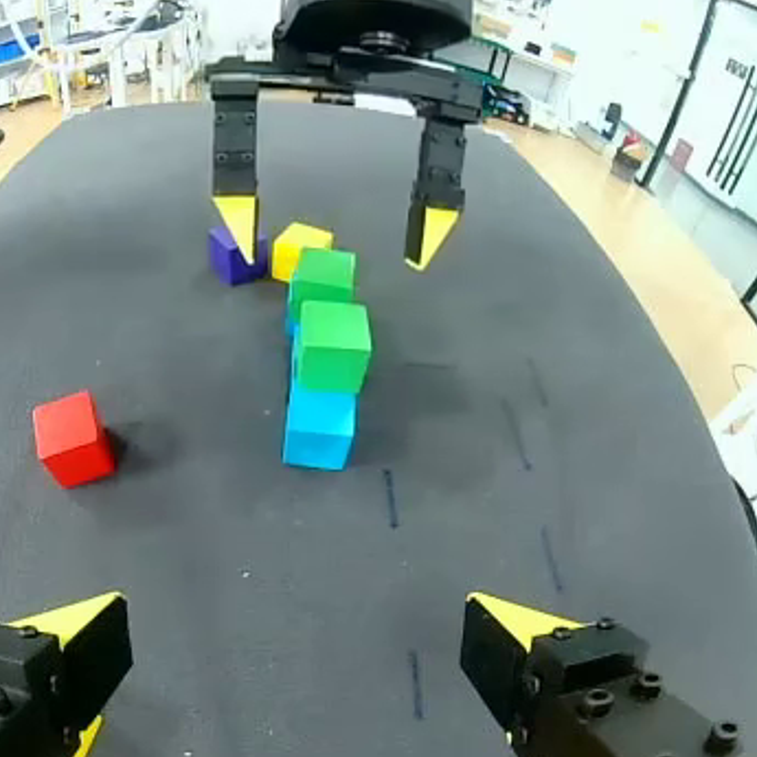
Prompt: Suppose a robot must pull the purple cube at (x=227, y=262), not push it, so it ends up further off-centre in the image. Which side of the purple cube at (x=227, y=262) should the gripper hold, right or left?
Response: left

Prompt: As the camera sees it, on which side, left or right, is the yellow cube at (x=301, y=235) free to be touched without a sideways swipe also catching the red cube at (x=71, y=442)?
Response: right

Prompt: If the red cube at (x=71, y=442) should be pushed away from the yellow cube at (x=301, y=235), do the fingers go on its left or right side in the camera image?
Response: right

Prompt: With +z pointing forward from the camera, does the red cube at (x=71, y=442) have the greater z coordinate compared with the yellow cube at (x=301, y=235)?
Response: no

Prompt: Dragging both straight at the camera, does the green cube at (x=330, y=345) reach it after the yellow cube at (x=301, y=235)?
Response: no

